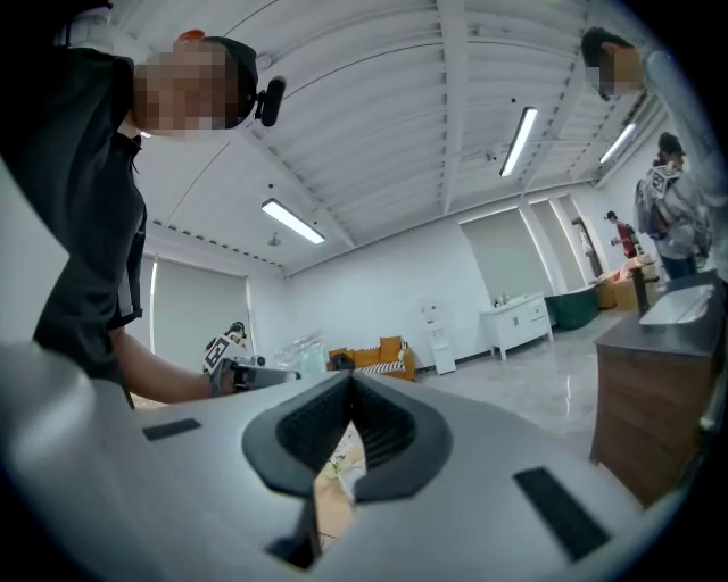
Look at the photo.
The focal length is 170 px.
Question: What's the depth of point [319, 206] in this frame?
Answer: It's about 221.0 cm away.

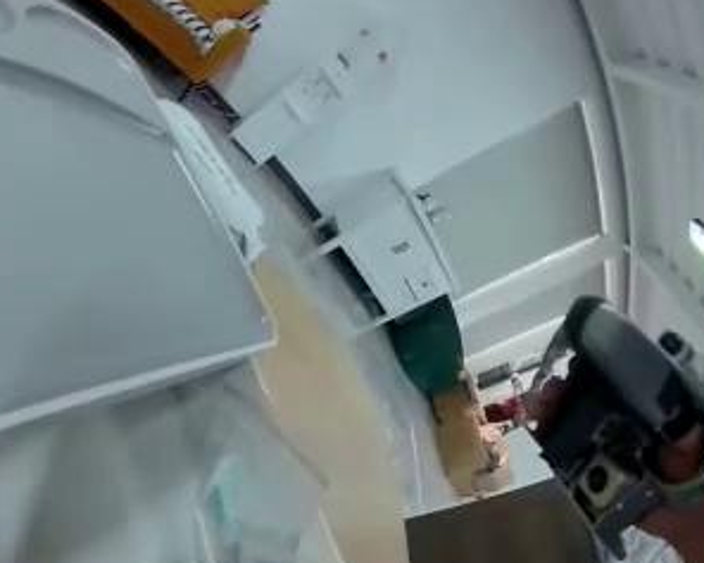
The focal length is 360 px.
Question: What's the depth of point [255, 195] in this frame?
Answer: It's about 221.2 cm away.

